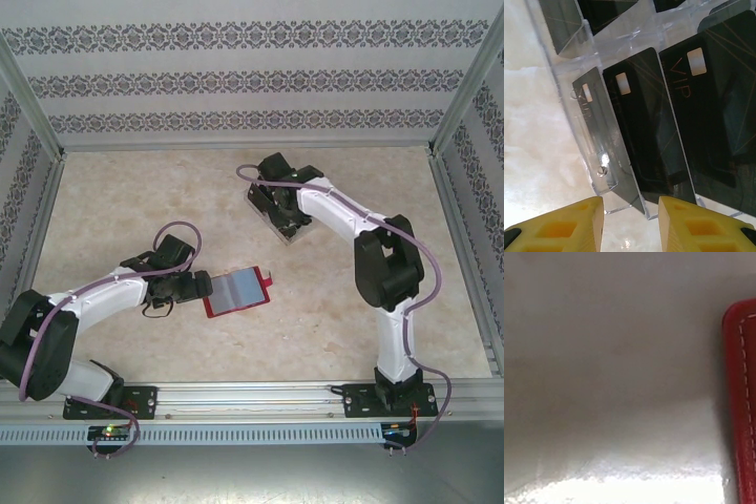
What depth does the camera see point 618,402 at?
0.112m.
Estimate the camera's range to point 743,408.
0.118m.
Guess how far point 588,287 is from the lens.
0.103m.
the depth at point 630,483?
0.119m.
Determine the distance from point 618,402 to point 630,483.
0.019m.
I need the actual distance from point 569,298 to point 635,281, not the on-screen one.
0.014m.
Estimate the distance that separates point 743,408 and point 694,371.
0.014m.
